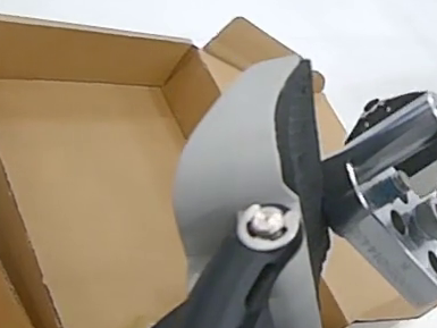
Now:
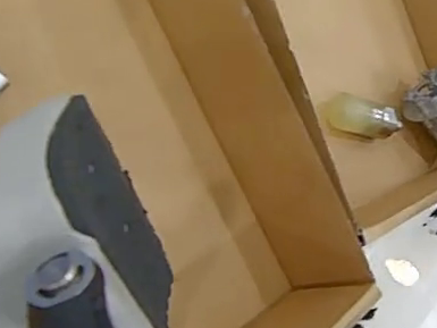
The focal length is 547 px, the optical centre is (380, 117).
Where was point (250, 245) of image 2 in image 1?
out of view
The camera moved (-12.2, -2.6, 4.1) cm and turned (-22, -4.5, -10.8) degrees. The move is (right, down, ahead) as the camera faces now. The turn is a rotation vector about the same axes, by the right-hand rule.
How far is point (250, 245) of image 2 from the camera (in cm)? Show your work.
Match in image 1: out of view, so can't triangulate
Estimated depth ≈ 29.8 cm
